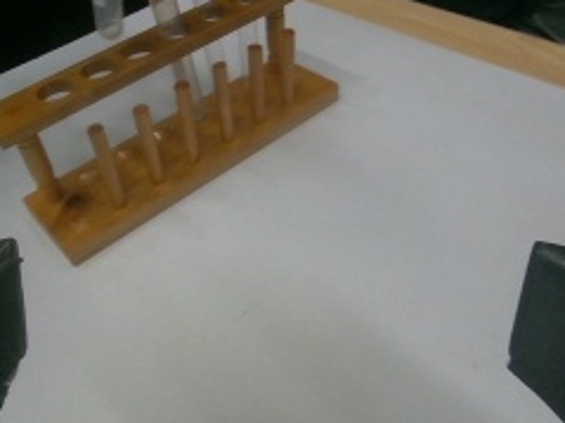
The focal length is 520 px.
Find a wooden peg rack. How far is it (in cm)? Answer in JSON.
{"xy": [95, 202], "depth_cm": 33.4}
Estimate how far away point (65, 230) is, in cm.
32.1
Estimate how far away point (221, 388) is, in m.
0.252
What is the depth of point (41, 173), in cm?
32.0
